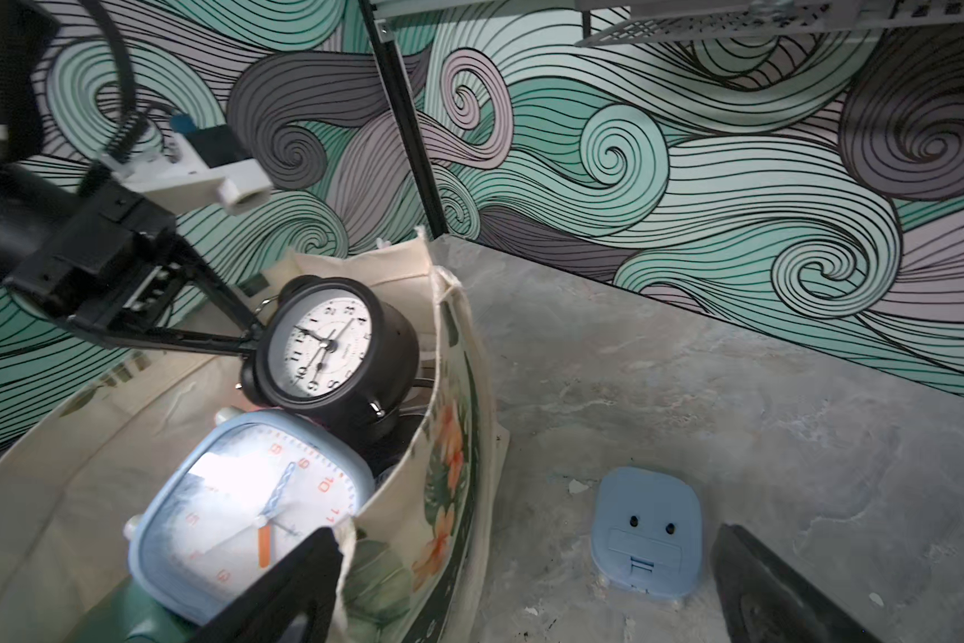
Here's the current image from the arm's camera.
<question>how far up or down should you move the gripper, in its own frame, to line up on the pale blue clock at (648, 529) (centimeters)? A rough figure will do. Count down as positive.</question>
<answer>+20</answer>
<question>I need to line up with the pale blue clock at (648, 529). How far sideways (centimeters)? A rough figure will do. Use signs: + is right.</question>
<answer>+11</answer>
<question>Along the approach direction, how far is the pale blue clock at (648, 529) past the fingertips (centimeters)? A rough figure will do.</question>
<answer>16</answer>
